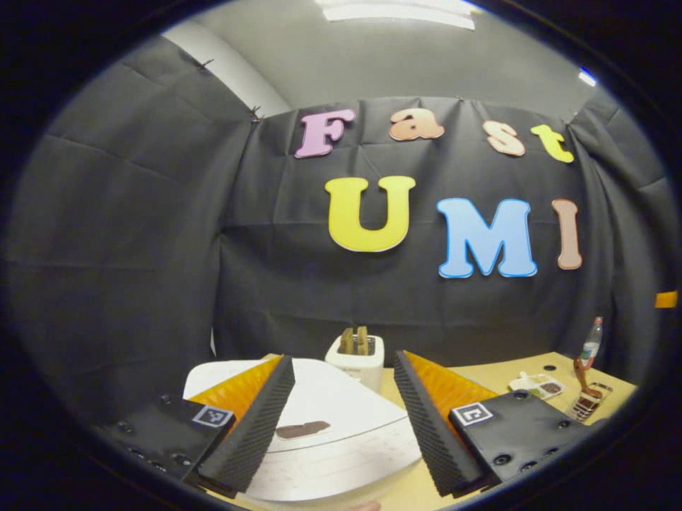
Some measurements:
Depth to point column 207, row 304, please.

Estimated at 84.4 cm.

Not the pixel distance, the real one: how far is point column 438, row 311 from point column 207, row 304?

Somewhere around 93.6 cm.

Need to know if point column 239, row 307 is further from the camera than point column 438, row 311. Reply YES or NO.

YES

